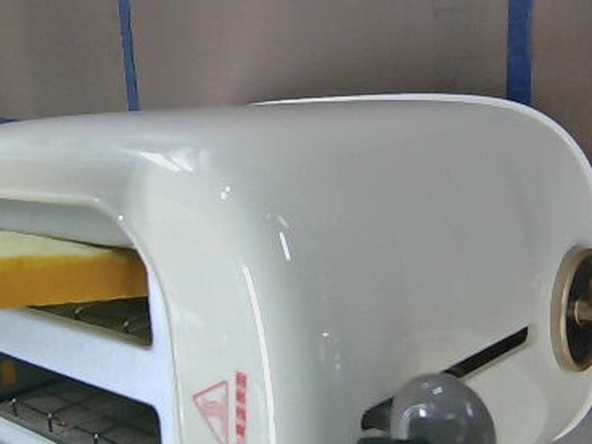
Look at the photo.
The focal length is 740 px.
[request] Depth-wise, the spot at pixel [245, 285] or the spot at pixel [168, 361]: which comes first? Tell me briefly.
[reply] Looks like the spot at pixel [245, 285].
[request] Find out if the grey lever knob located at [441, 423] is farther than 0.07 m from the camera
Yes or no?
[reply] yes
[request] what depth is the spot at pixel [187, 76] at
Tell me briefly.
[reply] I'd estimate 0.407 m.
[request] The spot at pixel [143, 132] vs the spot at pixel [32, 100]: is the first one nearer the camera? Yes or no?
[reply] yes
